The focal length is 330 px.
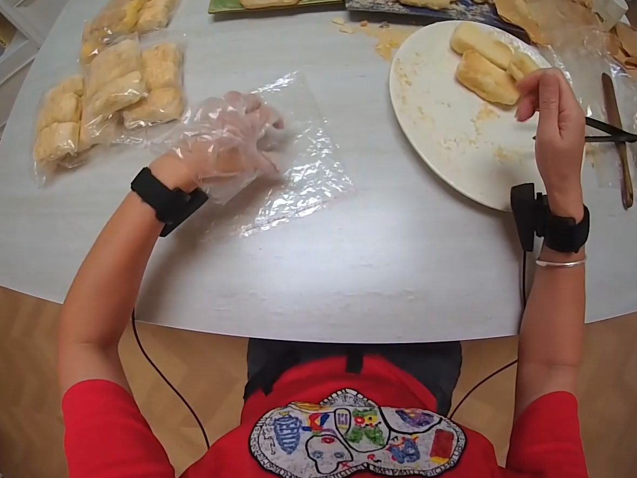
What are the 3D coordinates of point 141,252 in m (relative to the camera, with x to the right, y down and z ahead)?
(-0.157, 0.014, 0.264)

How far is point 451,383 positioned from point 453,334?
0.871 ft

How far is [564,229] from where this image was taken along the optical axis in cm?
25.1

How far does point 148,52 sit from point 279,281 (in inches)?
16.76

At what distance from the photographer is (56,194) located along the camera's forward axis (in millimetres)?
409

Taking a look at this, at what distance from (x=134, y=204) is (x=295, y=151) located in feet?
0.692

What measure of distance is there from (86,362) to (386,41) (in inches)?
21.73

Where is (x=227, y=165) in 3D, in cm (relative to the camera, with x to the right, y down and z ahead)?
(-8.6, -7.0, 30.2)

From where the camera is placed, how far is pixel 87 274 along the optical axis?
249mm

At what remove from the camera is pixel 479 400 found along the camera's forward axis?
1018 mm

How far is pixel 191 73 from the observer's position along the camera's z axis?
0.431m

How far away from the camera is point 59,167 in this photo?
16.12 inches

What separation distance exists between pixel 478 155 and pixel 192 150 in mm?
331

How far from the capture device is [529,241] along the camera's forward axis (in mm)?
314

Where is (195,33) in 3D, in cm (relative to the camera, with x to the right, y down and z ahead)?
(-20.2, -34.9, 45.2)

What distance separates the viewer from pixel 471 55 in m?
0.371

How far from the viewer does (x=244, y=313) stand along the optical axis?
1.207 feet
